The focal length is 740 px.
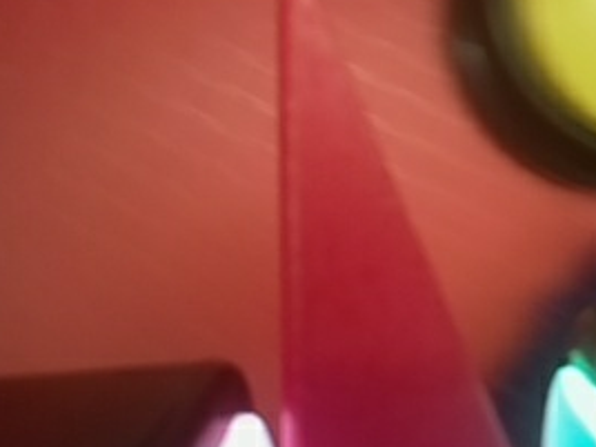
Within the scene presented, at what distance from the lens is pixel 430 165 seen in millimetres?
160

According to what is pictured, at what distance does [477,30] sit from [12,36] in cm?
9.8

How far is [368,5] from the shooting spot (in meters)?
0.157

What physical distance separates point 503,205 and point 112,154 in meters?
0.085

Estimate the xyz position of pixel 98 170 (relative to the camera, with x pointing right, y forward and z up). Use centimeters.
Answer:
(-4.1, 15.7, 1.1)

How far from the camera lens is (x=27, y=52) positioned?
0.155 m

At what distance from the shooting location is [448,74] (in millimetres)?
159

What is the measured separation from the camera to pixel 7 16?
0.154m

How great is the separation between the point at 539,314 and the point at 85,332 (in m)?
0.098

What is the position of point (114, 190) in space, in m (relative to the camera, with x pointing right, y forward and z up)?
(-0.038, 0.158, 0.007)

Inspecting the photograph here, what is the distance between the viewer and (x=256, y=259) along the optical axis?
16.1 centimetres

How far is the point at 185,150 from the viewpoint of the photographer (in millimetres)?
158

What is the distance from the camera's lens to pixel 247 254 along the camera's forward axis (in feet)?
0.527

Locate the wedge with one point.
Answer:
[374, 436]

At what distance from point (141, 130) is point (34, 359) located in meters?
0.052
